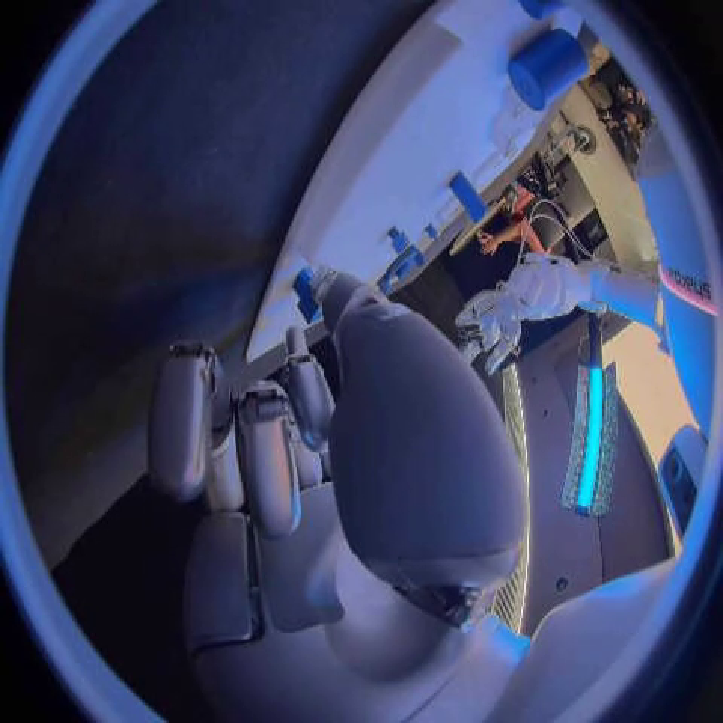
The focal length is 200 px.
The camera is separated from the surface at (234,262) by 8.3 centimeters.
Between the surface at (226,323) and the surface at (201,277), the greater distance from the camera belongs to the surface at (226,323).
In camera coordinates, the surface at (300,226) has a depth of 8.9 centimeters.
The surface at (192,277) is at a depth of 6.9 centimeters.
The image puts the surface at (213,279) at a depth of 8.0 centimeters.
